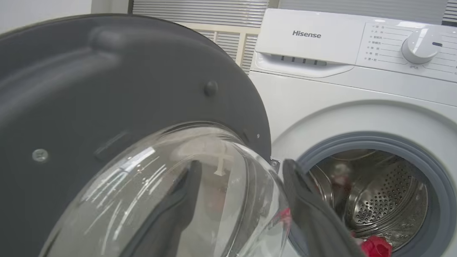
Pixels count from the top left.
**the white dial, width**
Around 6.9cm, I'd say.

**How far into the scene is the white dial, counting from the camera?**
Around 32.9cm.

